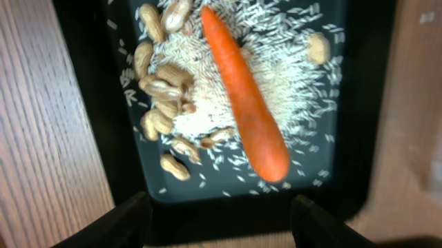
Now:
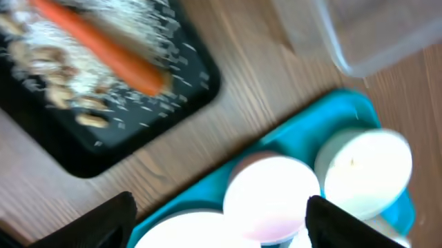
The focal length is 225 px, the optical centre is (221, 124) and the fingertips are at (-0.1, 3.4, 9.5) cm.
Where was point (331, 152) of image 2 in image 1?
out of view
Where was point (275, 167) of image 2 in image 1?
out of view
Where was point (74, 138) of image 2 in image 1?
[140, 174]
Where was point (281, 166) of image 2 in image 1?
out of view
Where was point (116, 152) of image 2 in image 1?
[177, 209]
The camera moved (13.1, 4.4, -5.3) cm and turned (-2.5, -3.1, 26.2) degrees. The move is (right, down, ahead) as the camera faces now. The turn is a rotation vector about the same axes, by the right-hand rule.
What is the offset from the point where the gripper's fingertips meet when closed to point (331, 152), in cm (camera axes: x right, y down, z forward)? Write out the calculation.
Match in image 1: out of view, so can't triangulate
Depth by eye ≈ 28.1 cm
Right of the camera = (x - centre x) × depth / focal length = (331 - 221) × 28.1 / 225 = 13.7 cm
Down from the camera = (y - centre y) × depth / focal length = (152 - 124) × 28.1 / 225 = 3.5 cm
From the fingertips = (right, down, depth) - fingertips = (13.7, 3.5, 28.1) - (-0.1, 3.4, 9.5) = (13.8, 0.1, 18.6) cm
Between the fingers? no
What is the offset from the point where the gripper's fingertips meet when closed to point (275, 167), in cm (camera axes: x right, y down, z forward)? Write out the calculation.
Match in image 1: out of view, so can't triangulate
Depth by eye ≈ 25.6 cm
Right of the camera = (x - centre x) × depth / focal length = (275 - 221) × 25.6 / 225 = 6.1 cm
Down from the camera = (y - centre y) × depth / focal length = (167 - 124) × 25.6 / 225 = 4.9 cm
From the fingertips = (right, down, depth) - fingertips = (6.1, 4.9, 25.6) - (-0.1, 3.4, 9.5) = (6.2, 1.5, 16.1) cm
Between the fingers? no
